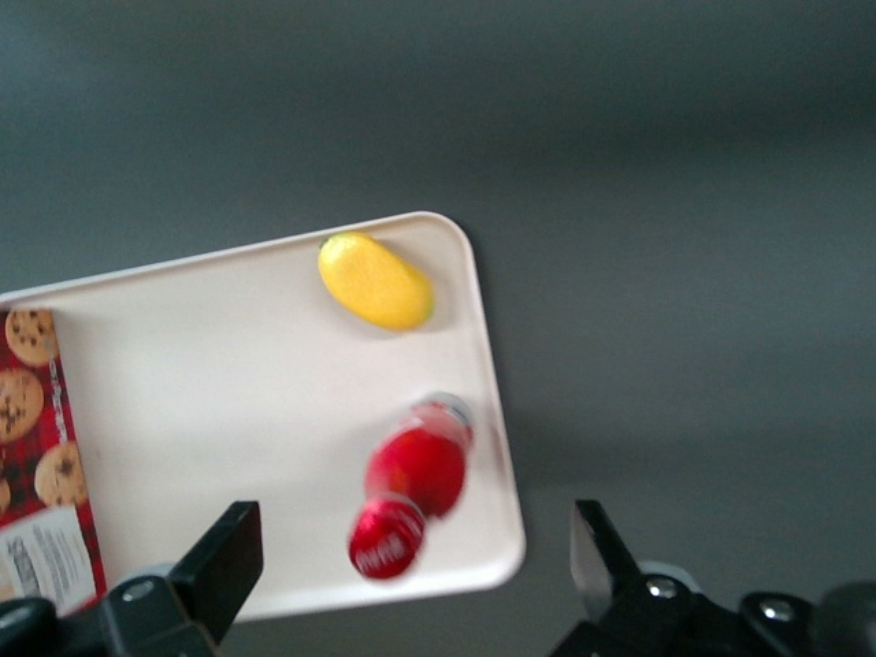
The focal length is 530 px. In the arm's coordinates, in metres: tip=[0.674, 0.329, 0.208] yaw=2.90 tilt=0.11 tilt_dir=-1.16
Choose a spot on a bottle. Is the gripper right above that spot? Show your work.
Bottle: pixel (408, 487)
Going straight down, the gripper lands at: (454, 392)
Gap right in the image ≈ -0.013 m
Gap up in the image ≈ -0.022 m
Image right, in the arm's axes = (cos(yaw), sin(yaw)) = (cos(2.90), sin(2.90)) = (-0.971, 0.239)
Image up, in the arm's axes = (-sin(yaw), cos(yaw)) = (-0.239, -0.971)
Move = gap right × image right + gap up × image up = -0.013 × (-0.971, 0.239) + (-0.022) × (-0.239, -0.971) = (0.018, 0.018) m
New position = tip + move = (0.674, 0.329) + (0.018, 0.018) = (0.692, 0.347) m
Distance to move = √(0.018² + 0.018²) = 0.025 m
Lined up (within 0.02 m)? 0.025 ≥ 0.02, so no
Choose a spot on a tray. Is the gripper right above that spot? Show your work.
Tray: pixel (233, 412)
Going straight down, the gripper lands at: (454, 392)
Gap right in the image ≈ -0.164 m
Gap up in the image ≈ -0.014 m
Image right, in the arm's axes = (cos(yaw), sin(yaw)) = (cos(2.90), sin(2.90)) = (-0.971, 0.239)
Image up, in the arm's axes = (-sin(yaw), cos(yaw)) = (-0.239, -0.971)
Move = gap right × image right + gap up × image up = -0.164 × (-0.971, 0.239) + (-0.014) × (-0.239, -0.971) = (0.163, -0.026) m
New position = tip + move = (0.674, 0.329) + (0.163, -0.026) = (0.837, 0.303) m
Distance to move = √(0.163² + (-0.026)²) = 0.165 m
Lined up (within 0.02 m)? 0.165 ≥ 0.02, so no
